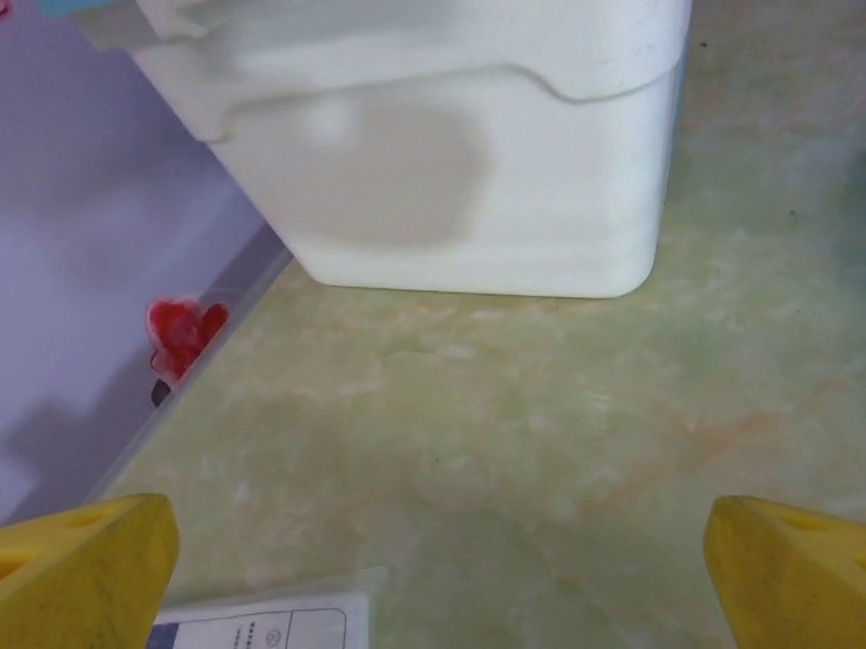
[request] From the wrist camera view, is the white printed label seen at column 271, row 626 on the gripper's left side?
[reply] yes
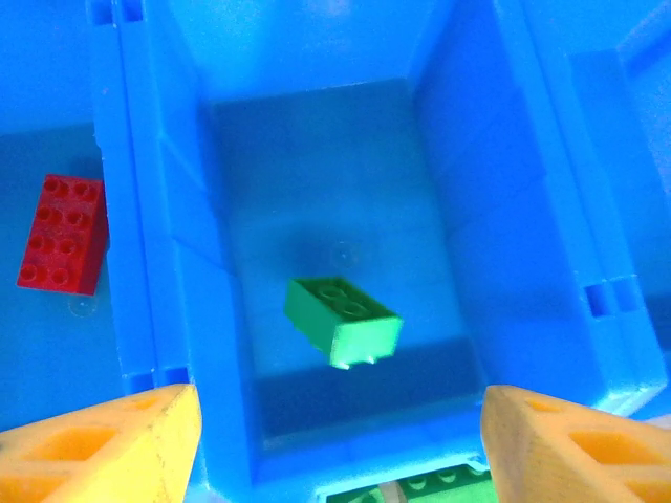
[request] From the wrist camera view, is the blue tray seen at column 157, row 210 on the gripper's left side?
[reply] yes
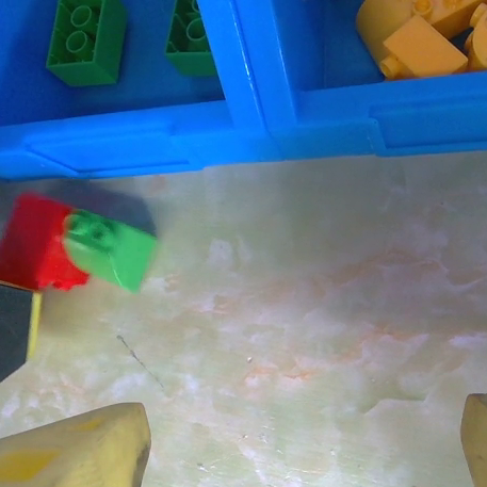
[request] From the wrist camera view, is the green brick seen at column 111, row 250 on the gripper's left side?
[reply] yes
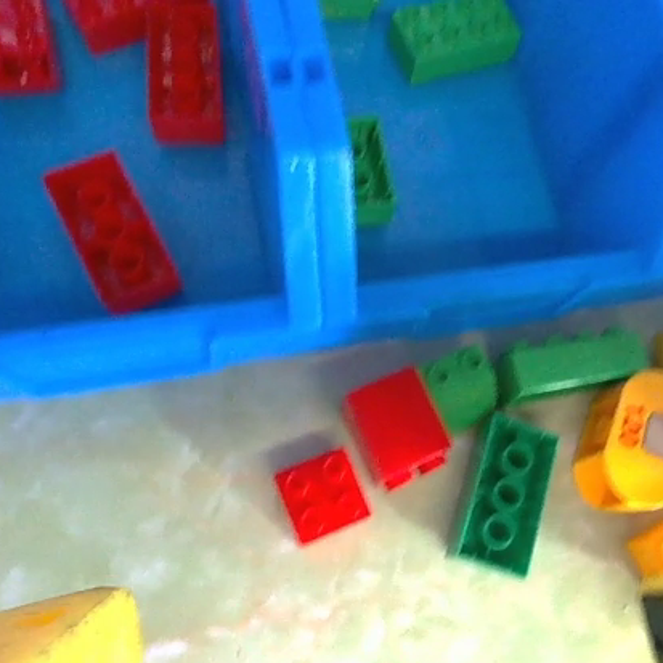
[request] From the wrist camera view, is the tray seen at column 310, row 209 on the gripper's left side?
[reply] yes
